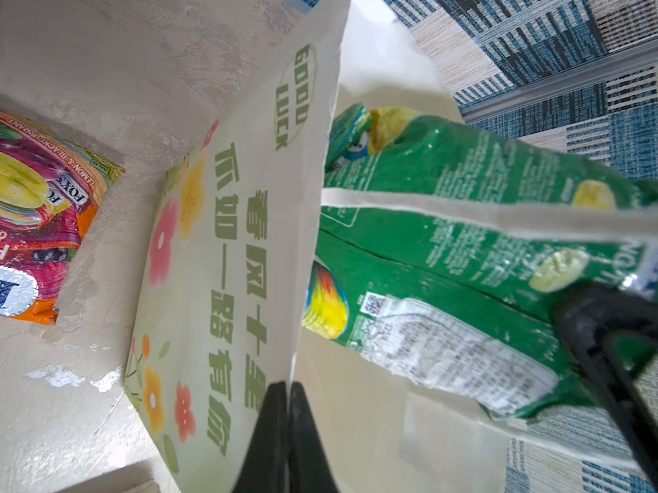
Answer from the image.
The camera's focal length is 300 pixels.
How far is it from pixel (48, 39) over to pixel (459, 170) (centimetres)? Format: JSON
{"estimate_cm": 34.5}

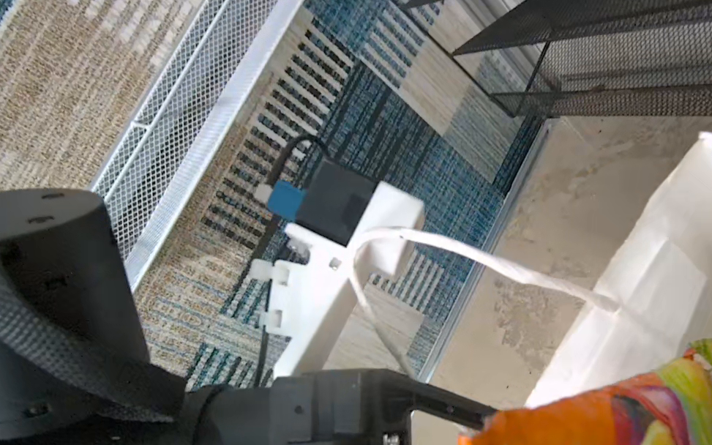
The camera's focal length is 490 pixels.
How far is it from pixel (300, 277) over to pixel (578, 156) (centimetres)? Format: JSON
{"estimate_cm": 49.8}

